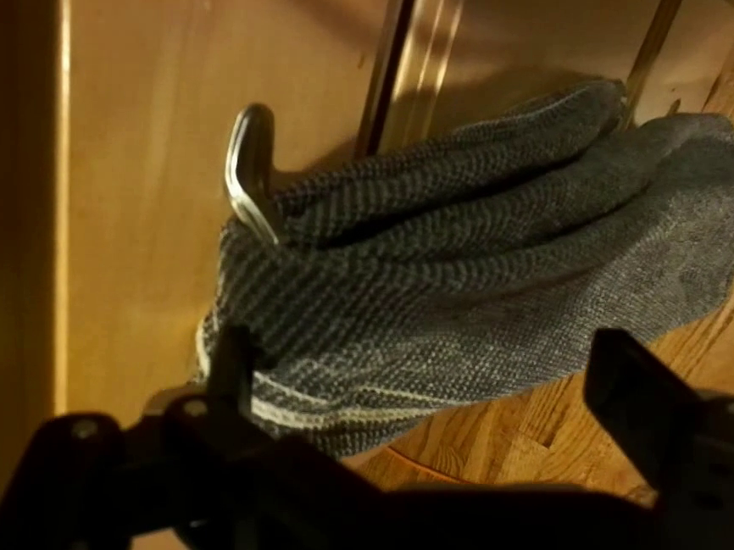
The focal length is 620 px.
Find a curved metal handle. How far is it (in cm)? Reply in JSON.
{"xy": [250, 161], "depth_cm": 17.7}
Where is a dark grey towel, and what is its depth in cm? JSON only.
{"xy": [480, 267], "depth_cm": 20.2}
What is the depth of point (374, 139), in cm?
23.2
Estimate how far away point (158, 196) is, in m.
0.16
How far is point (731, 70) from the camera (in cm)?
74.4
